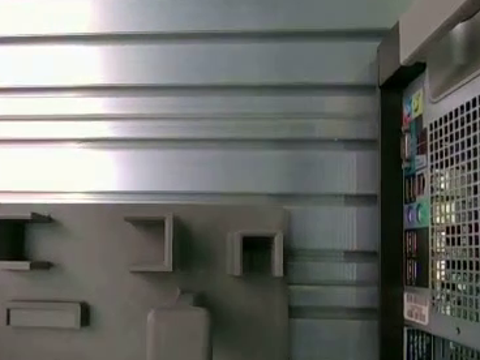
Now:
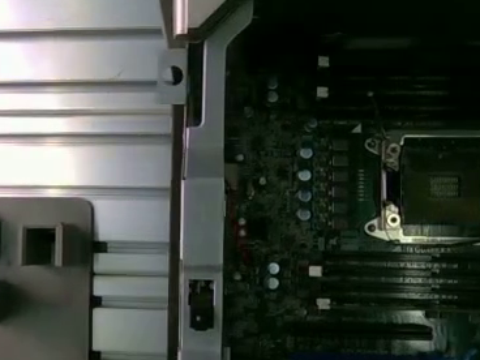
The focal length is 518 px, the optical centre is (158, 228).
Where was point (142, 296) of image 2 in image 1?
[342, 306]
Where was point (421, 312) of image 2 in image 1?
out of view
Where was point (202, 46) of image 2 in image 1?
out of view
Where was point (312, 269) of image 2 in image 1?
out of view
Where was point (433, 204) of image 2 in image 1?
out of view
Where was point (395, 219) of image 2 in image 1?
out of view
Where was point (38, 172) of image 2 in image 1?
[228, 178]
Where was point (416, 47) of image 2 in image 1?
out of view
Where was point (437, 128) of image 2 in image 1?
out of view
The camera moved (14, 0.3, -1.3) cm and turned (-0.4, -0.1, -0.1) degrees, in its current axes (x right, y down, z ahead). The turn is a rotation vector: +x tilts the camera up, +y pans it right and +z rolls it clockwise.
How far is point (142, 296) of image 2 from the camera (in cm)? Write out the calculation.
In image 1: (342, 306)
Lens distortion: small
Corrected for the turn = (342, 306) rotated by (0.4, 0.1, 0.1) degrees = (343, 303)
Shift in x = 343 - 142 = 201 px
Pixels from centre = 343 - 158 = 185 px
Depth = (focal length × move right - pixels from centre × move ahead) / shift = (518 × 14 - 185 × (-1.3)) / 201 = (7252 - (-240.5)) / 201 = 7492.5 / 201 = 37.3 cm
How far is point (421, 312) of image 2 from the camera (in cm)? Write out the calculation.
In image 1: out of view, so can't triangulate
Depth by eye ≈ 33.4 cm
